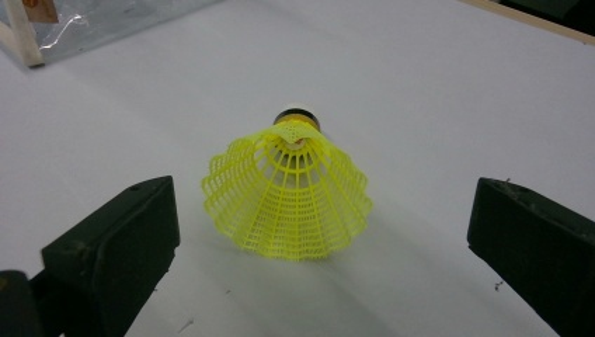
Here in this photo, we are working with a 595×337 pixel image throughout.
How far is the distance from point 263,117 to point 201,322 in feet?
0.393

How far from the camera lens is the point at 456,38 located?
0.894 ft

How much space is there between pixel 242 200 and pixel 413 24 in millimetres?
243

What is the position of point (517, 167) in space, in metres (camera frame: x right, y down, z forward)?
(0.132, 0.000, 0.182)

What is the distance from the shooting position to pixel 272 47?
0.244 metres

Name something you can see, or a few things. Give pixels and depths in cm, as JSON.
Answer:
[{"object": "yellow shuttlecock", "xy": [291, 200], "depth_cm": 15.3}]

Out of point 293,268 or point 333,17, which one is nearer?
point 293,268

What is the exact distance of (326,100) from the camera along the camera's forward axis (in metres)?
0.208

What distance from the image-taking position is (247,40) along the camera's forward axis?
24.8 cm

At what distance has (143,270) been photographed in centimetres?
6.8

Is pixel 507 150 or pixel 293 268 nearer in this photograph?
pixel 293 268

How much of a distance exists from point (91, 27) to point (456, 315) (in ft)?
1.030

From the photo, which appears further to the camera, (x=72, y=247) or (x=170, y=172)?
(x=170, y=172)

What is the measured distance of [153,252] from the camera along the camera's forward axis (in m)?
0.072

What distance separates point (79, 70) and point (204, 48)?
0.285ft

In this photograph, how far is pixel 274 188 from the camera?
15.6 cm

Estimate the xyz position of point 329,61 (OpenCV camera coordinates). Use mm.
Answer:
(25, -83, 237)

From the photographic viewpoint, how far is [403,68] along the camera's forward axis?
0.238 metres
